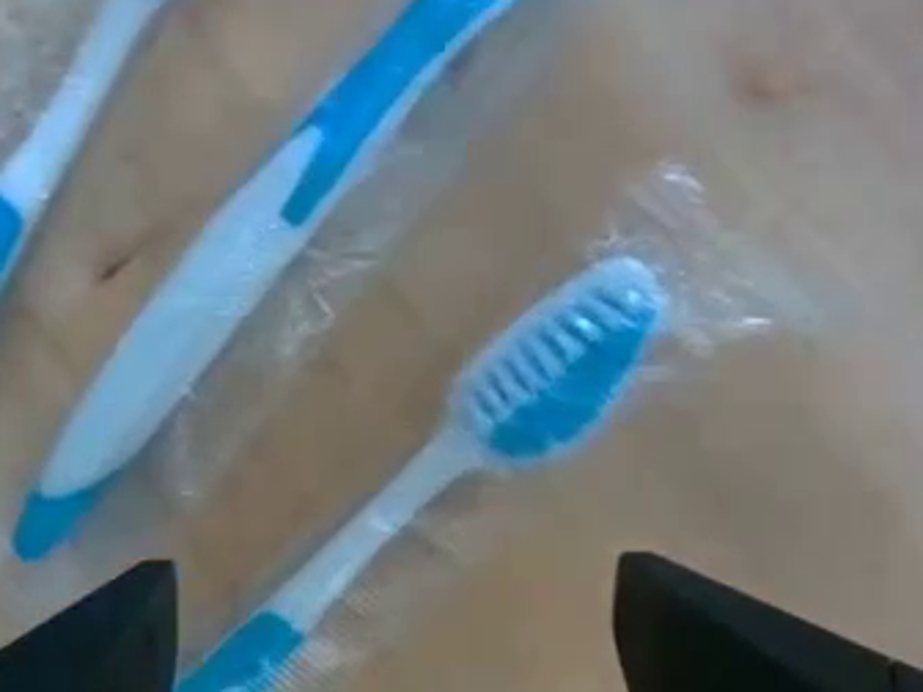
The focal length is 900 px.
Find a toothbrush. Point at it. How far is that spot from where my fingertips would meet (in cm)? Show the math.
Where the fingertips would meet: pixel (418, 603), depth ≈ 10.9 cm
Toothbrush: pixel (240, 254), depth ≈ 11.7 cm
Ahead = object depth − fingertip depth = 11.7 − 10.9 = 0.8 cm
Right of the fingertips ≈ -2.2 cm
Down from the fingertips ≈ -4.4 cm
Distance = √(ahead² + right² + down²) = √(0.8² + (-2.2)² + (-4.4)²) = 5.0 cm
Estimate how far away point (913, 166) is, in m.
0.112
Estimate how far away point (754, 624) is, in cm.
8.5
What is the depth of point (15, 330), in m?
0.125
